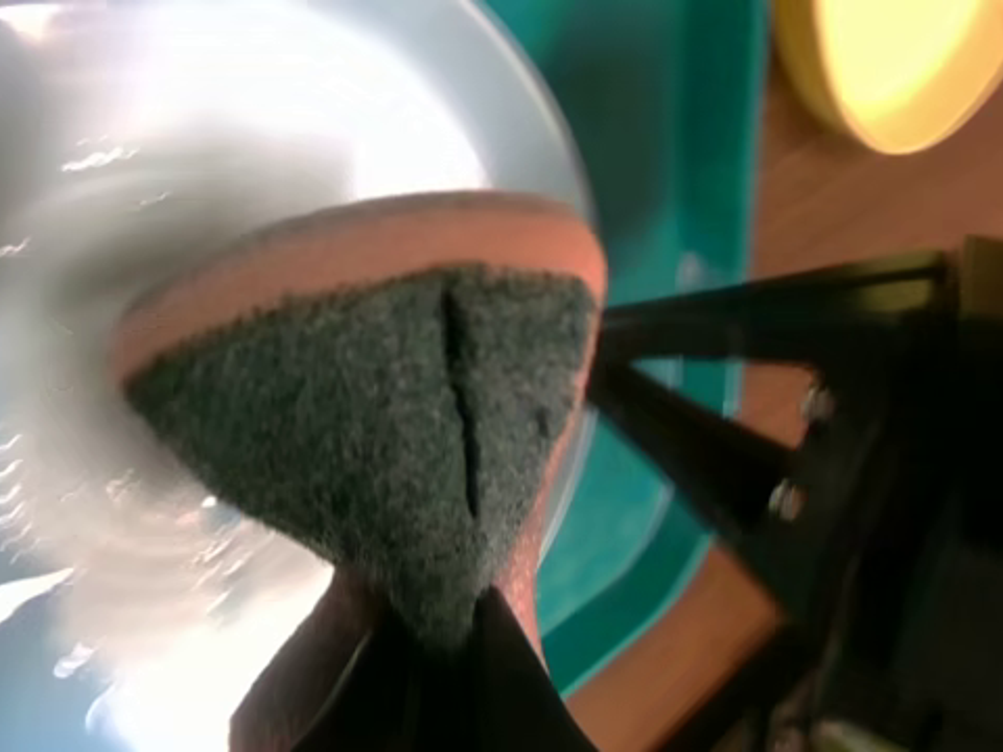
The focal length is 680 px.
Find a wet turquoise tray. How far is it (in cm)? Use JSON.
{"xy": [652, 63], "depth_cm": 16.8}
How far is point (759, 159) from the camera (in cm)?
21.0
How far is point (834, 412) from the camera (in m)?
0.12
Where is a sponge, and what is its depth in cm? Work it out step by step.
Pixel: (350, 368)
Edges: (264, 521), (502, 195)
Size in pixels = sqrt((502 - 264)**2 + (521 - 195)**2) = 404 px
Real size ~ 4.9 cm
Distance = focal length * real size / size in pixels = 680 * 4.9 / 404 = 8.2 cm
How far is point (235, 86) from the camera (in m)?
0.12
